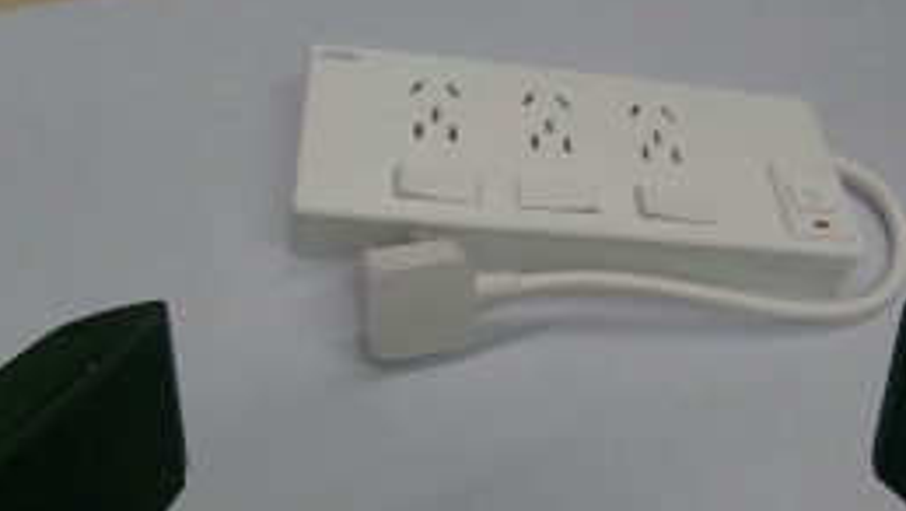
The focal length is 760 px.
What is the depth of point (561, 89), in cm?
30.6
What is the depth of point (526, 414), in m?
0.25
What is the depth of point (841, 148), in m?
0.35
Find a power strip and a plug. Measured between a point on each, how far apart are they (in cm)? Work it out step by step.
Power strip: pixel (568, 169), depth: about 28.2 cm
Plug: pixel (421, 299), depth: about 23.9 cm
Gap across the image: about 7.1 cm
Depth gap = 28.2 - 23.9 = 4.3 cm
Straight-line distance = sqrt(gap across the image^2 + depth gap^2) = sqrt(7.1^2 + 4.3^2) = 8.3 cm
